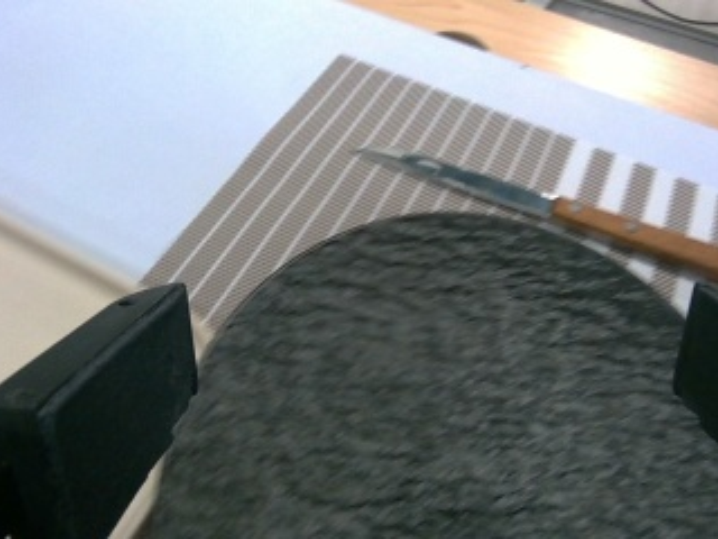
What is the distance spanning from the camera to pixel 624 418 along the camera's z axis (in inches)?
6.99

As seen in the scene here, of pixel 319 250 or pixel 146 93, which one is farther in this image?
pixel 146 93

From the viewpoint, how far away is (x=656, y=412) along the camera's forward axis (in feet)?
0.579

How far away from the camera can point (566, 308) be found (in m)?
0.197

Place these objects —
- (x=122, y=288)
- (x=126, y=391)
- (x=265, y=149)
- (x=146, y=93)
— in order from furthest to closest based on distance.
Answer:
1. (x=146, y=93)
2. (x=265, y=149)
3. (x=122, y=288)
4. (x=126, y=391)

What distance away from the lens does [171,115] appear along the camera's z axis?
278 mm

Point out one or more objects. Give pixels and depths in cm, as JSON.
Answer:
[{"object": "plate", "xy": [449, 380], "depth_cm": 18.8}, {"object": "knife", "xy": [584, 221], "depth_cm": 22.6}]

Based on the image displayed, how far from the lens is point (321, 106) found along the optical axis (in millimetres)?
281

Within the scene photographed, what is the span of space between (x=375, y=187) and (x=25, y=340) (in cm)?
16.8

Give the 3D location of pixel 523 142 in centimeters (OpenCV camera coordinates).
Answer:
(9.2, -7.0, 26.5)

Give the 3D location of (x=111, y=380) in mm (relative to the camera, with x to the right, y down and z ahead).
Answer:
(-34, 15, 68)

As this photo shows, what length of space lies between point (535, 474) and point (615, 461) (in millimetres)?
30

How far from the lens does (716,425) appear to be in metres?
0.079

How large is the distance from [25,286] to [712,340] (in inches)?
9.89

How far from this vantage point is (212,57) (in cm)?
30.2

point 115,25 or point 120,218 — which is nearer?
point 120,218

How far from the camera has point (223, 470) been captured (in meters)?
0.166

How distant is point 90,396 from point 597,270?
0.626 feet
